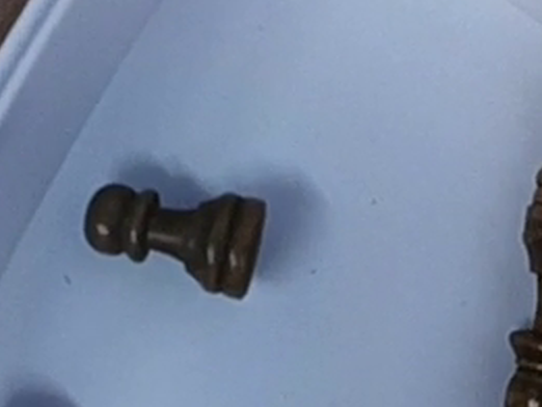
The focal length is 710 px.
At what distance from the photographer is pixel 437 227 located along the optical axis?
0.120 m

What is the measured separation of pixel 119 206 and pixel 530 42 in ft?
0.255

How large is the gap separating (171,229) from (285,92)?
0.030m

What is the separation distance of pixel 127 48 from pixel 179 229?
3.1 centimetres

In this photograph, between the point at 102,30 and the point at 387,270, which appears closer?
the point at 102,30

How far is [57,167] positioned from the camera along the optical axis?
112 mm

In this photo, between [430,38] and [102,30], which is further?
[430,38]

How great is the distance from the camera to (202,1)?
117 mm

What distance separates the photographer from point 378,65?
0.119 metres

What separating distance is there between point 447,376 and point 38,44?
0.086 meters

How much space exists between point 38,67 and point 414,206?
0.217 ft

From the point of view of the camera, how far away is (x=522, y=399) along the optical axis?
0.367 ft

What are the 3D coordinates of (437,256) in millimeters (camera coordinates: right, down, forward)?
(29, 9, 120)

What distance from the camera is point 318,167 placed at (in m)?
0.118

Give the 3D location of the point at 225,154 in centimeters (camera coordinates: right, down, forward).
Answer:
(-0.8, -0.8, 11.7)

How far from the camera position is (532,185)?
12.1 cm

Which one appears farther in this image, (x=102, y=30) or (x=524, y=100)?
(x=524, y=100)

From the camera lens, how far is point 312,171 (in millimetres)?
118

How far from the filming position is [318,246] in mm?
118

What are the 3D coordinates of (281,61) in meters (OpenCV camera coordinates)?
(0.002, -0.024, 0.118)
